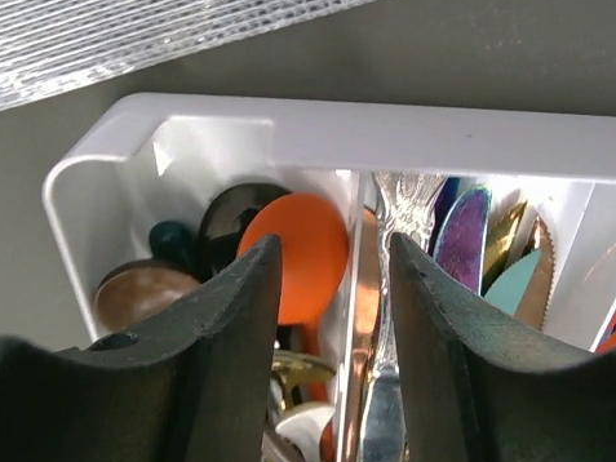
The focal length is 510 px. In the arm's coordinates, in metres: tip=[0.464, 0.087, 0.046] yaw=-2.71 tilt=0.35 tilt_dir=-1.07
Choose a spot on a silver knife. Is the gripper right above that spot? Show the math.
Silver knife: pixel (408, 195)
Spot straight below the gripper: (336, 209)
Error right in the image ~ 0.022 m
Error up in the image ~ 0.005 m
Image right, in the arm's axes = (cos(yaw), sin(yaw)) = (cos(-2.71), sin(-2.71)) = (-0.908, -0.418)
Image up, in the arm's axes = (-sin(yaw), cos(yaw)) = (0.418, -0.908)
Move = error right * image right + error up * image up = 0.022 * (-0.908, -0.418) + 0.005 * (0.418, -0.908) = (-0.018, -0.014) m
Goal = tip + move = (0.464, 0.087) + (-0.018, -0.014) = (0.446, 0.073) m
Distance to move = sqrt((-0.018)**2 + (-0.014)**2) = 0.023 m
Lined up (within 0.02 m)? 0.023 >= 0.02, so no
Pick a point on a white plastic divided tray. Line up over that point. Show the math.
White plastic divided tray: pixel (601, 176)
Spot straight below the gripper: (336, 209)
Error right in the image ~ 0.065 m
Error up in the image ~ 0.031 m
Image right, in the arm's axes = (cos(yaw), sin(yaw)) = (cos(-2.71), sin(-2.71)) = (-0.908, -0.418)
Image up, in the arm's axes = (-sin(yaw), cos(yaw)) = (0.418, -0.908)
Move = error right * image right + error up * image up = 0.065 * (-0.908, -0.418) + 0.031 * (0.418, -0.908) = (-0.046, -0.055) m
Goal = tip + move = (0.464, 0.087) + (-0.046, -0.055) = (0.418, 0.032) m
Distance to move = sqrt((-0.046)**2 + (-0.055)**2) = 0.072 m
Lined up before the move (within 0.02 m)? 0.072 >= 0.02, so no
